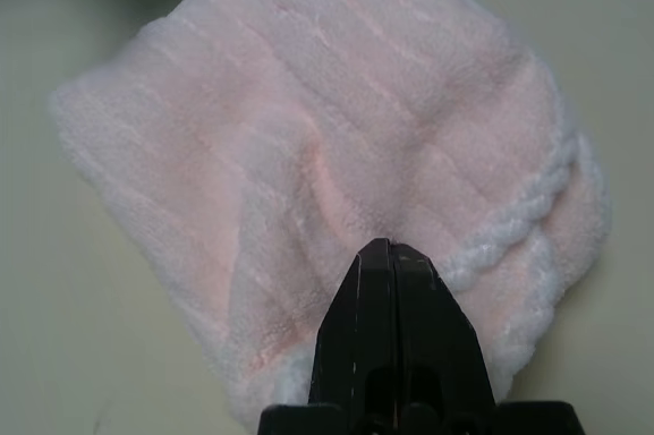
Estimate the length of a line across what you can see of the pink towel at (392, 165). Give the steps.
Real size ≈ 12.7 cm
Edges: (176, 303), (546, 68)
Size in the image = √((546 - 176)² + (303 - 68)²) = 438 px
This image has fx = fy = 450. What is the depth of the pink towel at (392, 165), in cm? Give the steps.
Depth = focal length · real size / size in the image = 450 · 12.7 / 438 = 13.0 cm
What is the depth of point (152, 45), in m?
0.14
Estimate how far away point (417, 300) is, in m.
0.09
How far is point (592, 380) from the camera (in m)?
0.14
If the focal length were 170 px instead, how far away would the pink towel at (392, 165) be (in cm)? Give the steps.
Depth = focal length · real size / size in the image = 170 · 12.7 / 438 = 4.9 cm
